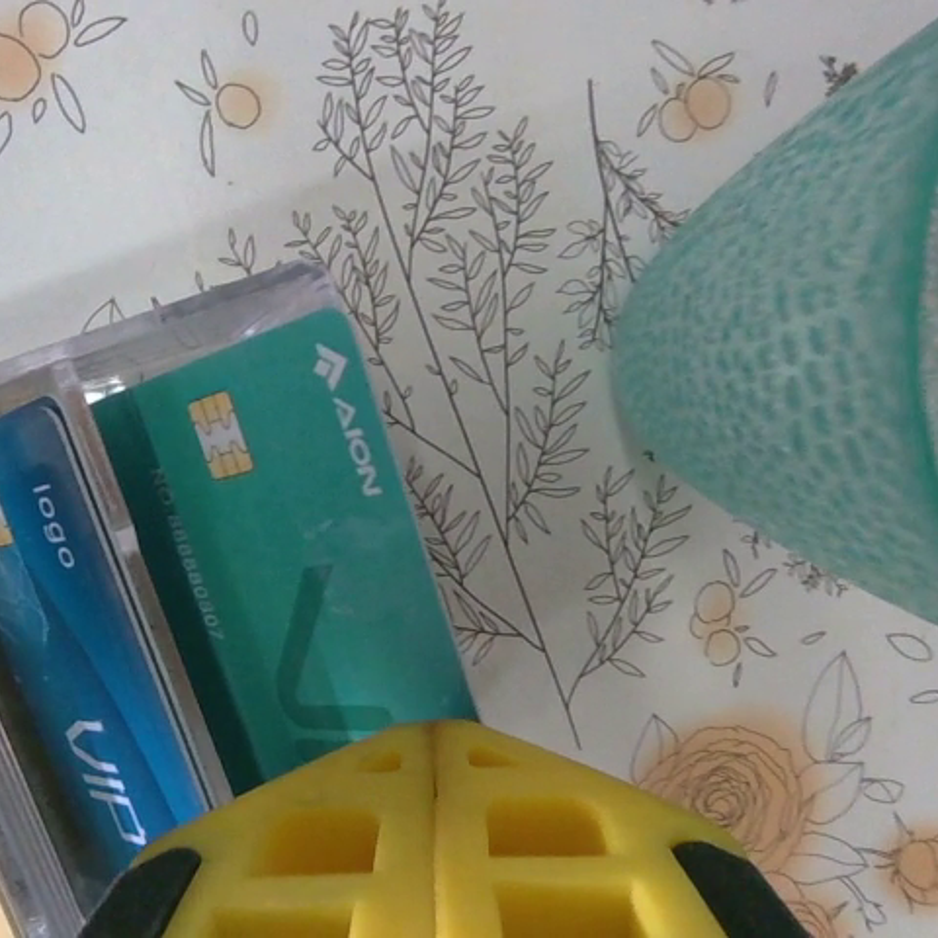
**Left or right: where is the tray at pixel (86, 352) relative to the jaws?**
left

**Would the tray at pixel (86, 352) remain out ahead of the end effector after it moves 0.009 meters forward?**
yes

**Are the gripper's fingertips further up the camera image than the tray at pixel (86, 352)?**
no

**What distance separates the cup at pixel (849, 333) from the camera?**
0.067 meters

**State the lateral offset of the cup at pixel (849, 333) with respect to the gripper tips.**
0.036 meters right

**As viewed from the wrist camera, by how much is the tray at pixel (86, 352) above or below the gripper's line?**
0.045 meters up

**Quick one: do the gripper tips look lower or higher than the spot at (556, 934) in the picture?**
higher

